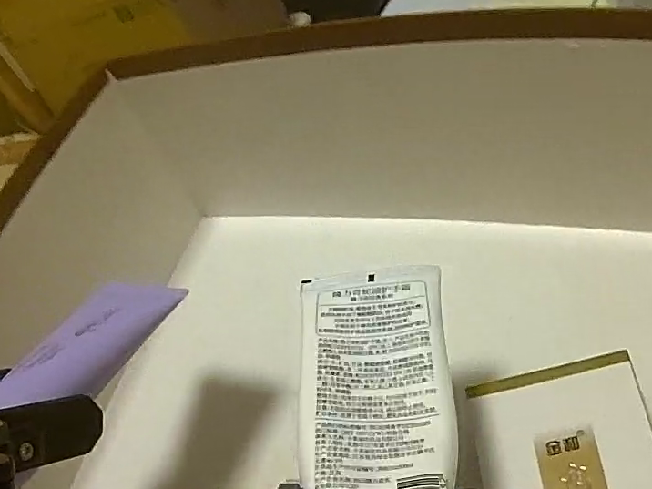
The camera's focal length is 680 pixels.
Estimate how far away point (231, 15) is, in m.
0.992
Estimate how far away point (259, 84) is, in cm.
28.0
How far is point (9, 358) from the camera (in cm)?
26.5
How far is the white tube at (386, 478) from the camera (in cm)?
15.2
